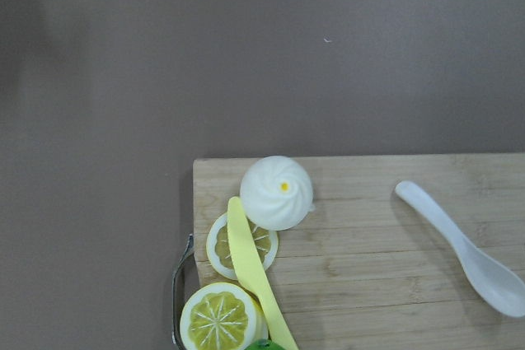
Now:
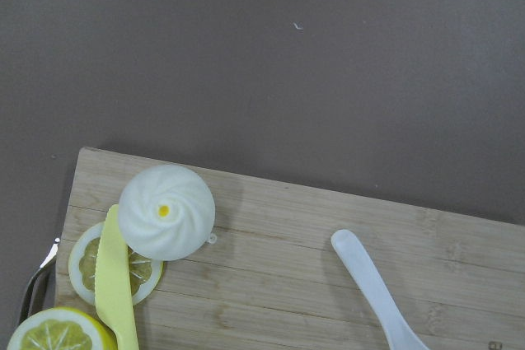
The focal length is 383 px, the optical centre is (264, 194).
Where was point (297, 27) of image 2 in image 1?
[326, 40]
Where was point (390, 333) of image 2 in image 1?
[458, 248]
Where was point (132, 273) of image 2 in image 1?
[257, 247]
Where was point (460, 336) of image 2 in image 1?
[504, 243]
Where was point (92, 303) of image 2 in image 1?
[232, 277]
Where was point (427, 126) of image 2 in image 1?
[437, 95]
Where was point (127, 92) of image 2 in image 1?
[210, 113]
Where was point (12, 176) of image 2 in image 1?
[136, 196]
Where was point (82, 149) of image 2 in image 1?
[195, 161]
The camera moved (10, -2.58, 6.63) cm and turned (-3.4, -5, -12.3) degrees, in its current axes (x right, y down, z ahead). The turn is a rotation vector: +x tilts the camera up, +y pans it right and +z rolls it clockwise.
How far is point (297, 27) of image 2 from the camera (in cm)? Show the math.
In image 1: (326, 40)
Lens distortion: small
Without the rotation = (326, 40) rotated by (3.4, 5, 12.3) degrees = (398, 31)
Shift in x = 398 - 297 = 101 px
Pixels from centre = 398 - 264 = 134 px
Depth = (focal length * move right - pixels from centre * move ahead) / shift = (383 * 10 - 134 * 6.63) / 101 = (3830 - 888.42) / 101 = 2941.58 / 101 = 29.1 cm
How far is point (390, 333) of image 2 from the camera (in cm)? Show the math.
In image 1: (458, 248)
Lens distortion: small
Without the rotation = (458, 248) rotated by (3.4, 5, 12.3) degrees = (485, 272)
Shift in x = 485 - 390 = 95 px
Pixels from centre = 485 - 264 = 221 px
Depth = (focal length * move right - pixels from centre * move ahead) / shift = (383 * 10 - 221 * 6.63) / 95 = (3830 - 1465.23) / 95 = 2364.77 / 95 = 24.9 cm
